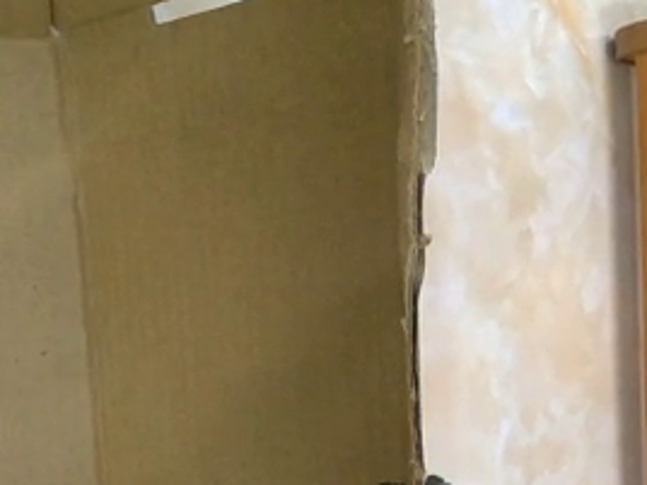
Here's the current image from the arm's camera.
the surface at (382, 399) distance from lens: 16.6 cm
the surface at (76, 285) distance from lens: 21.4 cm
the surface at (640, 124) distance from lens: 37.2 cm
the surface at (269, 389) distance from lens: 18.6 cm
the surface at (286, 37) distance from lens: 18.2 cm
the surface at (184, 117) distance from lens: 20.0 cm
